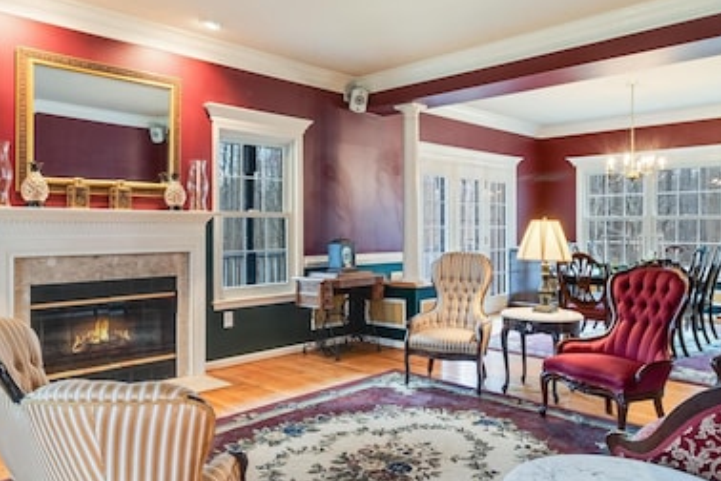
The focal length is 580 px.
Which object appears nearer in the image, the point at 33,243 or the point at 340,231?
the point at 33,243

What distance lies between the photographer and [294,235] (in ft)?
18.8

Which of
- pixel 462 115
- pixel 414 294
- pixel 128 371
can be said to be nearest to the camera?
pixel 128 371

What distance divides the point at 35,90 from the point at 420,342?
343 cm

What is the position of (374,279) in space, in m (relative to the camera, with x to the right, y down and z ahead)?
(0.13, 0.39, 5.93)

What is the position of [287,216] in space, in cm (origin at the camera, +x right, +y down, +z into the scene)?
(-74, -24, 570)

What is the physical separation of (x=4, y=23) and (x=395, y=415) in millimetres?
3770

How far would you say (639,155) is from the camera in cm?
816

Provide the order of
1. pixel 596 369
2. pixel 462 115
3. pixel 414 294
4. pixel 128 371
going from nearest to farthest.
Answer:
pixel 596 369
pixel 128 371
pixel 414 294
pixel 462 115

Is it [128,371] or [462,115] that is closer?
[128,371]

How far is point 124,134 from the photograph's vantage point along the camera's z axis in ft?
14.6

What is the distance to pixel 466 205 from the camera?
27.4ft

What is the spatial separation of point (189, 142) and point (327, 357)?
2.41 meters

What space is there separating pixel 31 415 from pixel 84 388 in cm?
18

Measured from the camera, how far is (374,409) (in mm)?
4035

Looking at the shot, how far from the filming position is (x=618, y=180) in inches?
349

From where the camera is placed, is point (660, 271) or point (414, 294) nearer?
point (660, 271)

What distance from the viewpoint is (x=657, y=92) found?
7.02m

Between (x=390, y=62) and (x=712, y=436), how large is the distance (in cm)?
470

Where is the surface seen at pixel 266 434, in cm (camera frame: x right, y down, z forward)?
(-58, 118, 352)

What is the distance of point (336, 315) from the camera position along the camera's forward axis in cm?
617

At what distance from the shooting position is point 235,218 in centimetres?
531

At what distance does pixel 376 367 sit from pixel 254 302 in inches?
50.1
